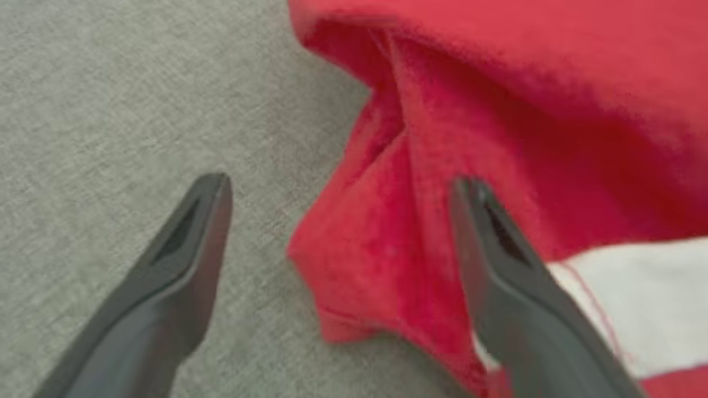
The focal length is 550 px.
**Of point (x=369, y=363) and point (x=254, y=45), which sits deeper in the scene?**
Point (x=254, y=45), I'd say.

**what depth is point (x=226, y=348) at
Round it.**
Maybe 12 cm.

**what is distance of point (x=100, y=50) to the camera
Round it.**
Roughly 17 cm from the viewpoint.

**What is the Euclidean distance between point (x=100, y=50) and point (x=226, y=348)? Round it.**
Around 11 cm, point to point.

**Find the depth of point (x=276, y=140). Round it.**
I'd say 15 cm.

